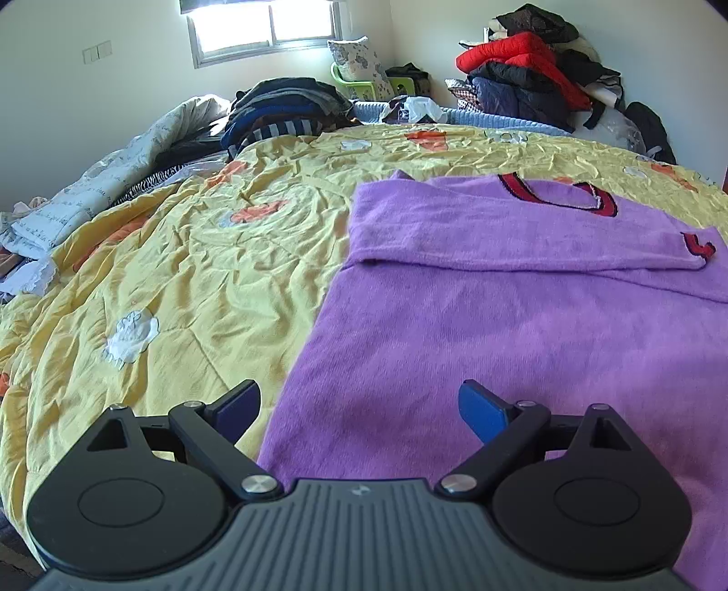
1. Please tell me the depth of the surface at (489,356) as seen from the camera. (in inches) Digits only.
7.8
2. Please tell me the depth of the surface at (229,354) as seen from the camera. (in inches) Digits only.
8.8
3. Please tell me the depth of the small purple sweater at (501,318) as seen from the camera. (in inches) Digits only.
8.7
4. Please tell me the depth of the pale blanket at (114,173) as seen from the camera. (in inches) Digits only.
28.8
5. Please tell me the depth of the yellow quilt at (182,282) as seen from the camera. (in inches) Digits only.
11.8
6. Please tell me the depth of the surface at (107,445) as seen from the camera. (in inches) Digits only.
2.6
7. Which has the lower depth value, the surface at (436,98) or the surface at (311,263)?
surface at (311,263)
